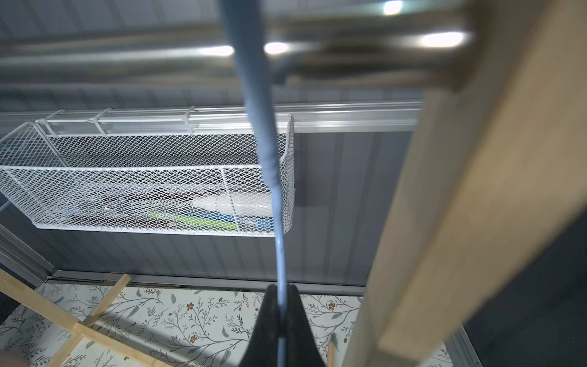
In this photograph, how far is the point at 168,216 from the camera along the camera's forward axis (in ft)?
0.938

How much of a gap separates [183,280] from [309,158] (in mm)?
522

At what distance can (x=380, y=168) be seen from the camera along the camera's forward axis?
1.132ft

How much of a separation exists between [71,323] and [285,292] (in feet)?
2.238

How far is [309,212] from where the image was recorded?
0.423m

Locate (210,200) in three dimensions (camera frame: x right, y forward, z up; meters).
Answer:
(-0.103, 0.286, -0.026)

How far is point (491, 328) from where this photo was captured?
0.437 metres

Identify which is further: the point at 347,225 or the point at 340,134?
the point at 347,225

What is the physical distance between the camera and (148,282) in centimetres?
60.2

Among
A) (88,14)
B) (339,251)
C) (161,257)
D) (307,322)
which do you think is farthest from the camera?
(161,257)

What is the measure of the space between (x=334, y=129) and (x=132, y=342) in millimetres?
636

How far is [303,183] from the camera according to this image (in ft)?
1.244

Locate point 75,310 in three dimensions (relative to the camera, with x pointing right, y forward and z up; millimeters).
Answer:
(-560, 549, -327)

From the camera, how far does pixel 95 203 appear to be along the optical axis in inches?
11.22

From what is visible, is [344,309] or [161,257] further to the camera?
[161,257]

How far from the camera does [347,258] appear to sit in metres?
0.505

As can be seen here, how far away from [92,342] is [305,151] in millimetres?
657
